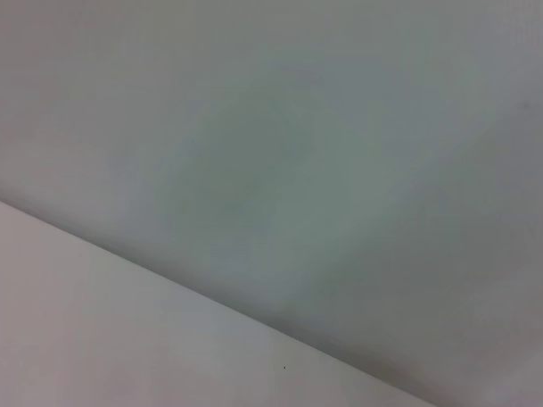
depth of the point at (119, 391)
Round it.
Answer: Around 36 centimetres.
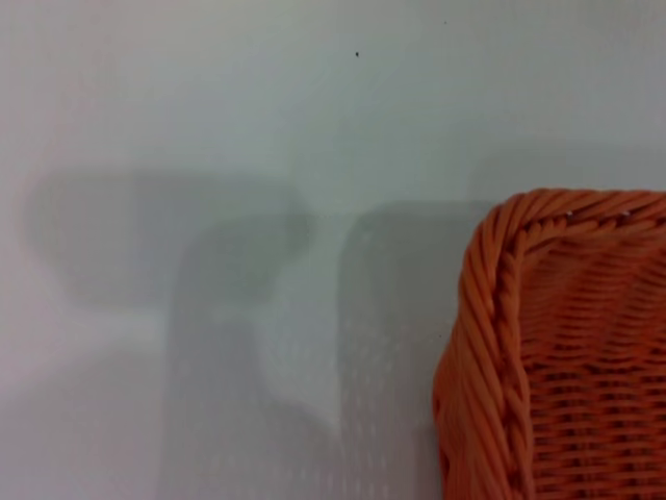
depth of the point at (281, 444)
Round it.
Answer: Around 22 centimetres.
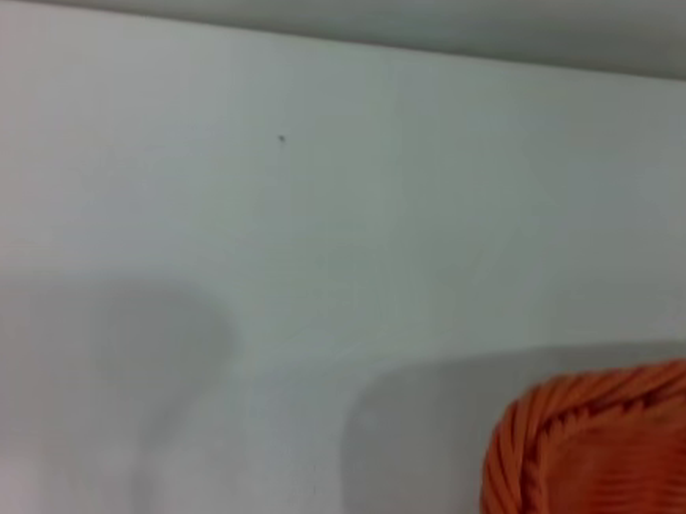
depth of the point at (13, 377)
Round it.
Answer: Around 29 centimetres.
